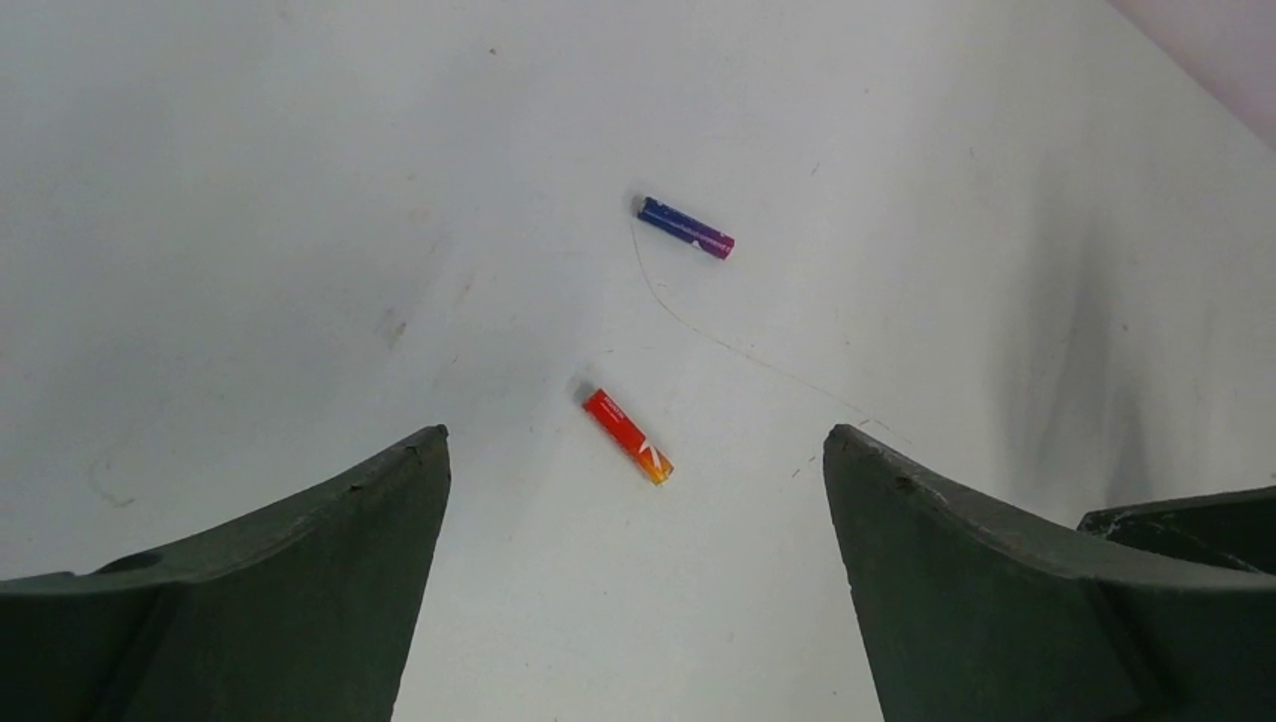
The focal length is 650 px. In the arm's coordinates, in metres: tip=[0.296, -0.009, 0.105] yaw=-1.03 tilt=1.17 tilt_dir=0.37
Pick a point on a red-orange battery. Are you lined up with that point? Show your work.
Red-orange battery: at (599, 406)
Going straight down, the gripper lands at: (540, 481)
Gap right in the image ≈ 0.019 m
Gap up in the image ≈ 0.028 m
Image right, in the arm's axes = (cos(yaw), sin(yaw)) = (cos(-1.03), sin(-1.03)) = (0.515, -0.857)
Image up, in the arm's axes = (-sin(yaw), cos(yaw)) = (0.857, 0.515)
Move = gap right × image right + gap up × image up = 0.019 × (0.515, -0.857) + 0.028 × (0.857, 0.515) = (0.034, -0.002) m
New position = tip + move = (0.296, -0.009) + (0.034, -0.002) = (0.330, -0.011) m
Distance to move = √(0.034² + (-0.002)²) = 0.034 m
Lined up (within 0.02 m)? 0.034 ≥ 0.02, so no
